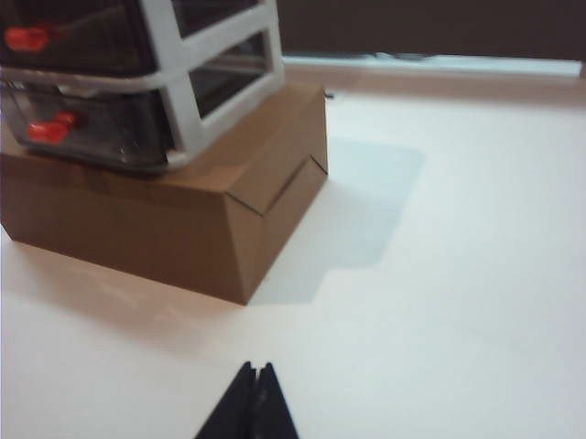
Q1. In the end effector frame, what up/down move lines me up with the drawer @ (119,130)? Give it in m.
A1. Nudge it 0.003 m up.

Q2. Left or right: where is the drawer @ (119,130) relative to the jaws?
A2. Left, I think.

